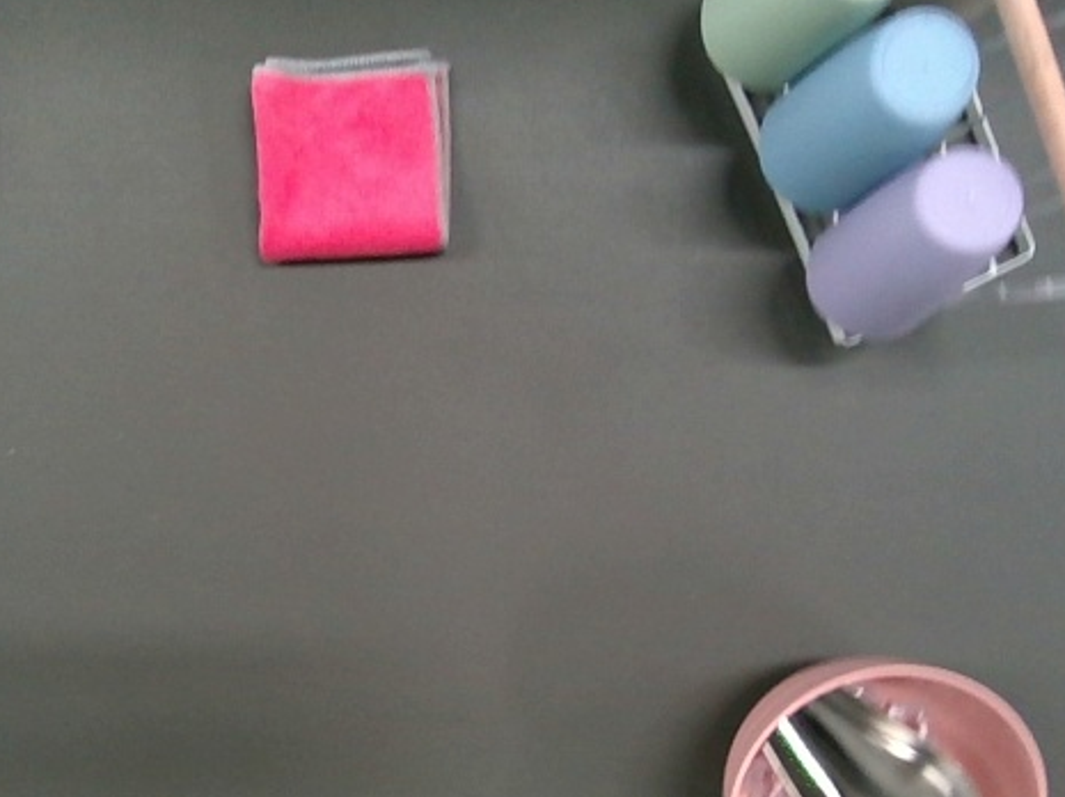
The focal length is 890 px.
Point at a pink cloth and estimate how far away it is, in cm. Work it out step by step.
Pixel: (349, 129)
Edges: (348, 58), (358, 257)
Span in pixels = √((358 − 348)² + (257 − 58)²) = 199 px
Real span ≈ 12.3 cm
Distance from the camera = focal length × real span / span in pixels = 890 × 12.3 / 199 = 55.0 cm
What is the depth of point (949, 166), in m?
0.418
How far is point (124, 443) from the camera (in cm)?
61.6
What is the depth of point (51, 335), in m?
0.603
